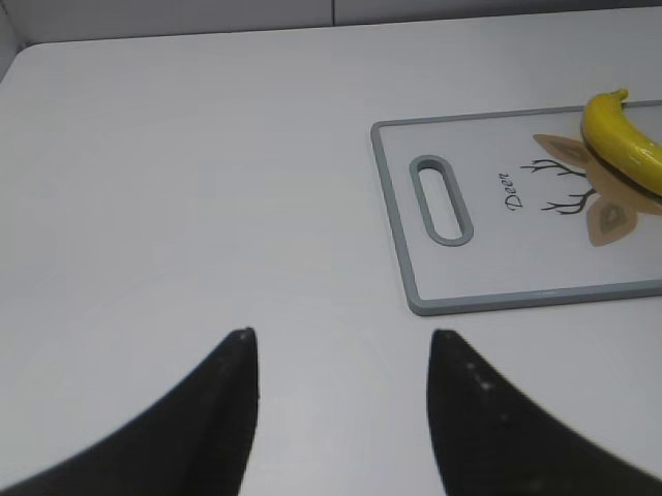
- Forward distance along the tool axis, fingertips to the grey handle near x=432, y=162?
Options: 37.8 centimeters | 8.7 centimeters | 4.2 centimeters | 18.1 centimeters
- 37.8 centimeters
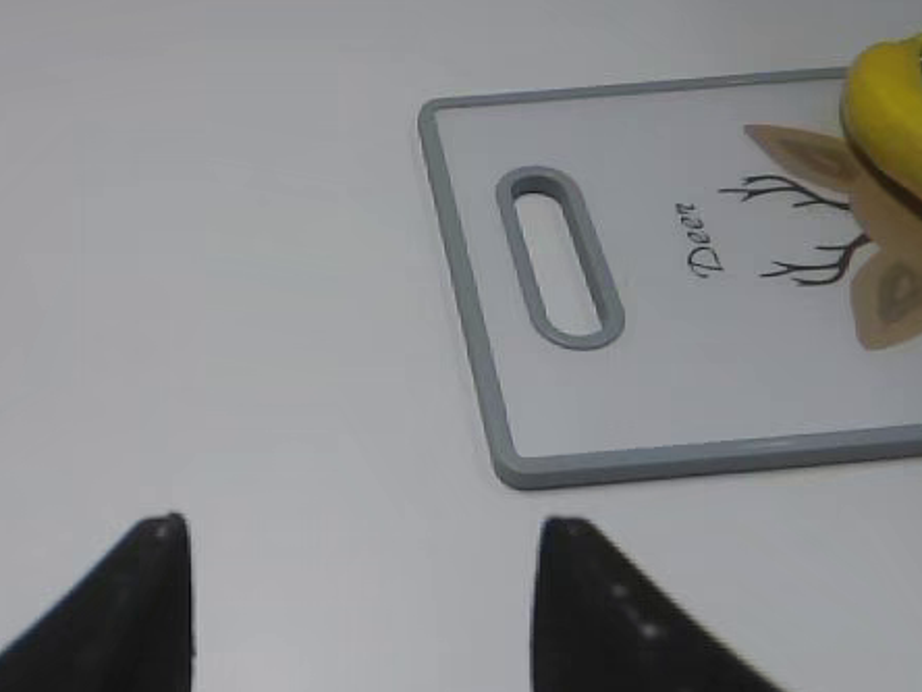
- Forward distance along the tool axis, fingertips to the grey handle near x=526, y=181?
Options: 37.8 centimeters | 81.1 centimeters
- 37.8 centimeters
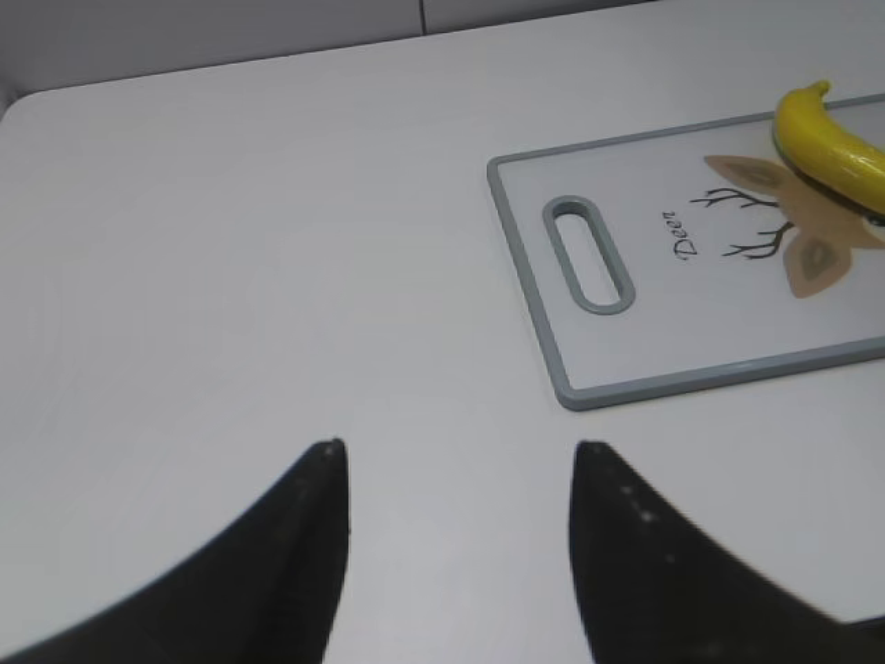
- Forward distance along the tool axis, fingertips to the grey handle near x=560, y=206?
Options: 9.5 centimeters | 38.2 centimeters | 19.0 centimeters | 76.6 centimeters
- 38.2 centimeters
